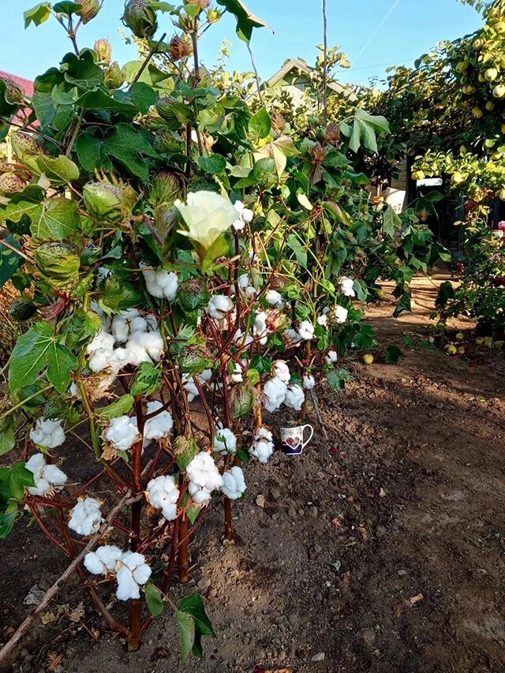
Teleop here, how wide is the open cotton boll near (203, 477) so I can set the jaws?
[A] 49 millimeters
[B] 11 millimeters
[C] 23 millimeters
A
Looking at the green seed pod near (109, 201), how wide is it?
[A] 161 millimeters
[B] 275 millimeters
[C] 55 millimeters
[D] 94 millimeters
C
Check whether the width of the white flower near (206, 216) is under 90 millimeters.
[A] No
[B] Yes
B
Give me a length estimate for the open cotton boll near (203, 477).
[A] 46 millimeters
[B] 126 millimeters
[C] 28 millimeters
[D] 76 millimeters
D
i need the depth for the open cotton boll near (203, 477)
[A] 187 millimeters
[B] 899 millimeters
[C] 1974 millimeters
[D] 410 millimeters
B
